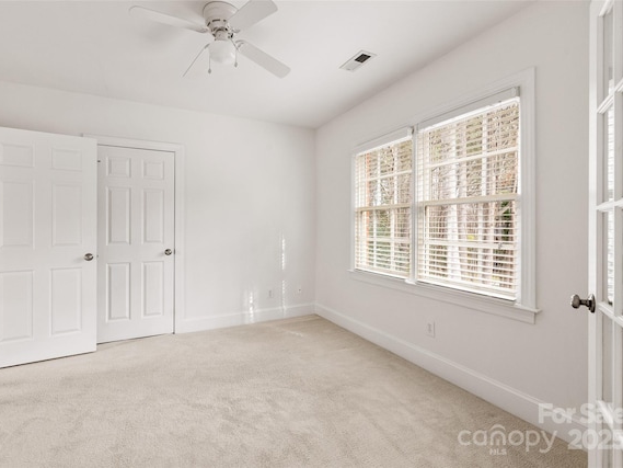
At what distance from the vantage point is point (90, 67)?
2.85 meters

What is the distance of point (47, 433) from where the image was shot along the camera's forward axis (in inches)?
77.0

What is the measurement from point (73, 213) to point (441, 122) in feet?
11.1

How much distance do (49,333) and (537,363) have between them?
3890 millimetres

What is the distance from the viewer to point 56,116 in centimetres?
328

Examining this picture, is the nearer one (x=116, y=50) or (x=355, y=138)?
(x=116, y=50)

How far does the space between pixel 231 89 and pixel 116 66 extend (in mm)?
995

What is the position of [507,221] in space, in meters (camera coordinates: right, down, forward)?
(1.32, -0.08, 2.35)

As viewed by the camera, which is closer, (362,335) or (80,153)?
(80,153)

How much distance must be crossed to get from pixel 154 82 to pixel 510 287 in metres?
3.43

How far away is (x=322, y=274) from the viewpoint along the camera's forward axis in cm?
460

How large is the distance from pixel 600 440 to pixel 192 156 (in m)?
3.97

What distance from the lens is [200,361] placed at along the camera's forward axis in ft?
10.1

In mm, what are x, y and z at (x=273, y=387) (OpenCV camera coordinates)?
(-296, 1171, 2594)

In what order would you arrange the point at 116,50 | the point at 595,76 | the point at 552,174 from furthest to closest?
the point at 116,50
the point at 552,174
the point at 595,76

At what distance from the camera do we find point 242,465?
5.70 feet

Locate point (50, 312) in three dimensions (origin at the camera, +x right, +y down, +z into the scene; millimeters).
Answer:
(-2391, 722, 3047)

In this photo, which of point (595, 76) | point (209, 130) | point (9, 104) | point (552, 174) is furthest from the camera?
point (209, 130)

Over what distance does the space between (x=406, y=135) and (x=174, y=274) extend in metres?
2.87

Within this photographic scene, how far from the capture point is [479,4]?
215 cm

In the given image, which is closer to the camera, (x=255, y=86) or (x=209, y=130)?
(x=255, y=86)

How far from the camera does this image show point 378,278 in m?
3.52

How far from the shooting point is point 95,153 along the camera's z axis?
3.25 m
